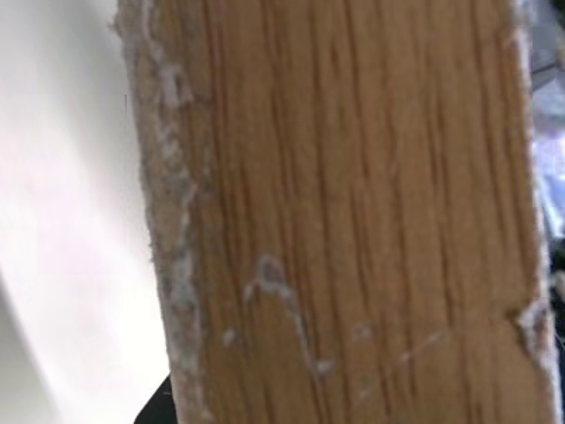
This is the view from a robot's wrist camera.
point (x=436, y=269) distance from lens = 5.5 centimetres
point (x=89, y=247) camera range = 18.9 centimetres
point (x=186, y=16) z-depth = 5.9 centimetres
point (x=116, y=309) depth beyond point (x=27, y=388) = 4.7 centimetres
